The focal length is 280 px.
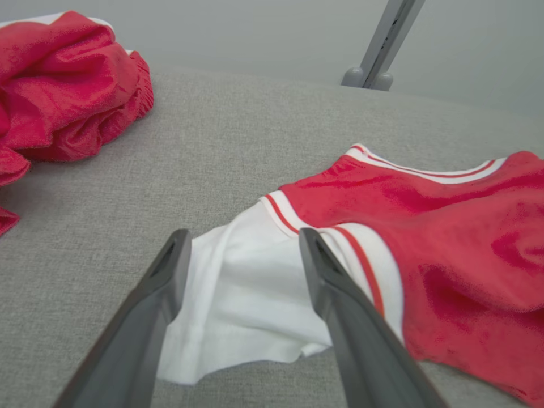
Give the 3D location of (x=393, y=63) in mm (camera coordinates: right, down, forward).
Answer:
(266, -308, 633)

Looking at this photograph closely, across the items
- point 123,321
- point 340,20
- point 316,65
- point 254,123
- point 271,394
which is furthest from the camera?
point 316,65

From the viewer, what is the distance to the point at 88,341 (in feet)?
0.418

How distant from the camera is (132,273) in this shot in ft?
0.493

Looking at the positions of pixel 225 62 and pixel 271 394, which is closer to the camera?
pixel 271 394

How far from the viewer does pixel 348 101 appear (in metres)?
0.312

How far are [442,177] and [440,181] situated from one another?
13 millimetres

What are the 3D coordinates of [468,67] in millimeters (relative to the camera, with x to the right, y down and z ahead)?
(434, -302, 641)

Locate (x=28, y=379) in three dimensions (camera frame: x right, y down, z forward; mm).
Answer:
(-114, 82, 114)

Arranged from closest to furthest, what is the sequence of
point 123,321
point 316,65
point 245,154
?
point 123,321
point 245,154
point 316,65

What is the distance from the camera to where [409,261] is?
117 mm

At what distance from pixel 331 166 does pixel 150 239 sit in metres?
0.135

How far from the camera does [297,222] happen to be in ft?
0.563

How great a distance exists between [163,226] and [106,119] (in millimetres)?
91

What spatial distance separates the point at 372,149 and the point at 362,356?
217mm

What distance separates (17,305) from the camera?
0.430 feet

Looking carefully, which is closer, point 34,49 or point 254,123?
point 34,49

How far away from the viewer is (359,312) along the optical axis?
0.070 m

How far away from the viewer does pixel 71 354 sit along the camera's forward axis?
12.3cm

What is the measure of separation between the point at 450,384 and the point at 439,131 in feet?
0.776

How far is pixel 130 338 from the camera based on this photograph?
0.061m

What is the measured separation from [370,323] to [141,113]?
0.229 meters

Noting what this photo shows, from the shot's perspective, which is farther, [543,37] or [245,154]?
[543,37]
